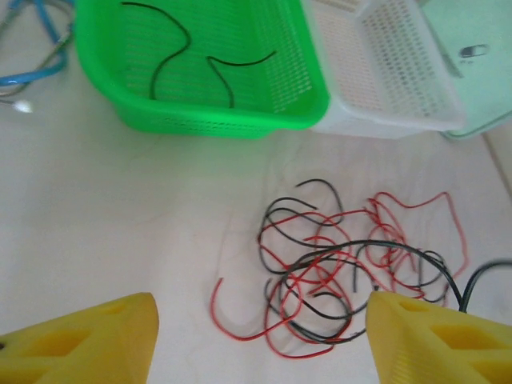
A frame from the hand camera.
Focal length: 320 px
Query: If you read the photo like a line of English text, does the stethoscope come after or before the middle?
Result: before
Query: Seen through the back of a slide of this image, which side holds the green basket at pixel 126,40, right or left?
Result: right
